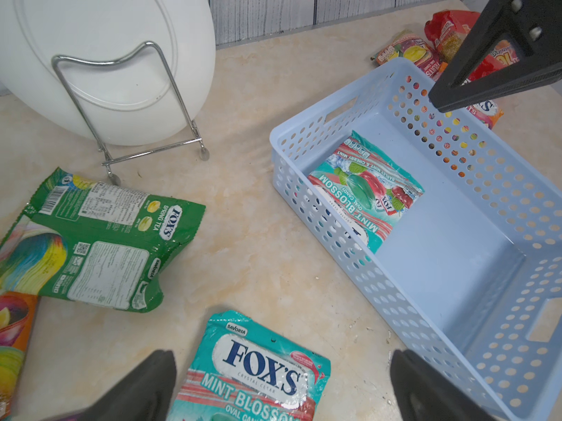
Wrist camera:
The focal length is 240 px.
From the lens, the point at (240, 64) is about 40cm away.
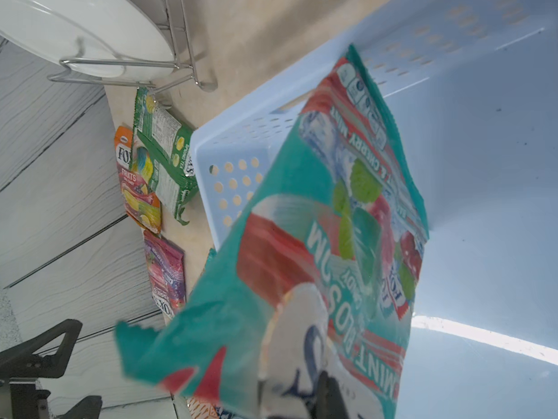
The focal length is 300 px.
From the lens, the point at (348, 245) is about 11cm away.
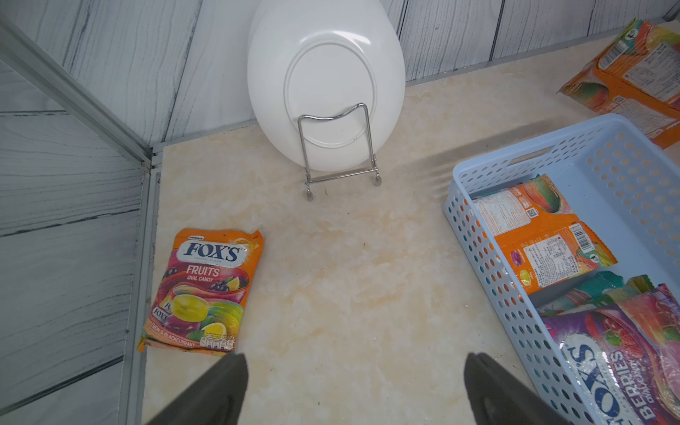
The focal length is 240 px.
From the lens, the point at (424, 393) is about 28cm away.
